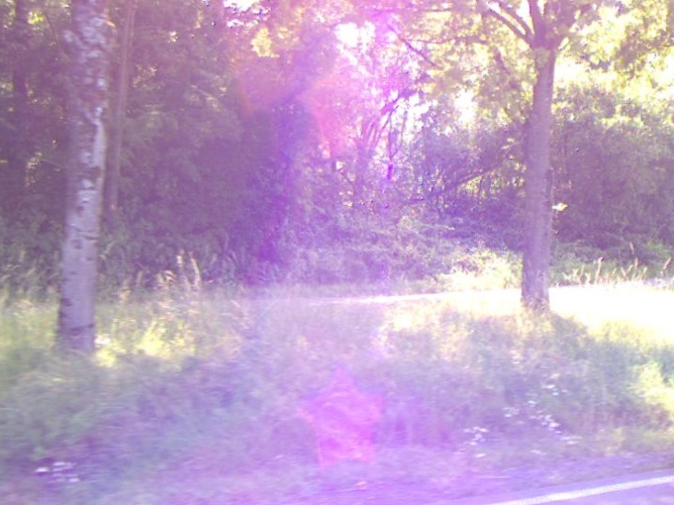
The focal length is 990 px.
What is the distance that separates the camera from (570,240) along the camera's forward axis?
117ft

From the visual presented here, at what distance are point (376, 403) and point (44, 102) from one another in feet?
60.1

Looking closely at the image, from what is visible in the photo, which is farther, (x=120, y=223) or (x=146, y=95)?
(x=146, y=95)

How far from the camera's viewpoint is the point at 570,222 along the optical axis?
37.7 m

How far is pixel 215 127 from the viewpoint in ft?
75.0

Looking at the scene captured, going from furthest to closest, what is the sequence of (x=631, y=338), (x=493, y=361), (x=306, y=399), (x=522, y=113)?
(x=522, y=113) > (x=631, y=338) > (x=493, y=361) > (x=306, y=399)

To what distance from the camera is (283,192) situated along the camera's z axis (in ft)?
80.7

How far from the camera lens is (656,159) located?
3761 centimetres

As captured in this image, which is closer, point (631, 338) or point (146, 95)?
point (631, 338)

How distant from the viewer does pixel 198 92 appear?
25.9 meters

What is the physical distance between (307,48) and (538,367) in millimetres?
15485

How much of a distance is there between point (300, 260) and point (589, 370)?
51.0 ft

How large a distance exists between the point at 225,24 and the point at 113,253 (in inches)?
433

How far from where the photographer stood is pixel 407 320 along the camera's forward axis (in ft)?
45.0

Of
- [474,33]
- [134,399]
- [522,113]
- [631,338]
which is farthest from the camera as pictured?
[474,33]

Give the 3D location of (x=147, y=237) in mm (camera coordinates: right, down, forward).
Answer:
(-4112, -306, 21865)

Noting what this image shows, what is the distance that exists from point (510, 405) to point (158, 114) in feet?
51.1

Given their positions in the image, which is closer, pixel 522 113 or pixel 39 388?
pixel 39 388

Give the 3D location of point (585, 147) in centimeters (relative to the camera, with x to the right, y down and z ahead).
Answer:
(951, -382, 3745)

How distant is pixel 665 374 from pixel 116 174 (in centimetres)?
1429

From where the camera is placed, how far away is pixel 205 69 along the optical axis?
2342cm

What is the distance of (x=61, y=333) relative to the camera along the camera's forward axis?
10.2 metres

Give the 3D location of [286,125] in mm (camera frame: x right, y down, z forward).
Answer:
(-1190, -2937, 23872)
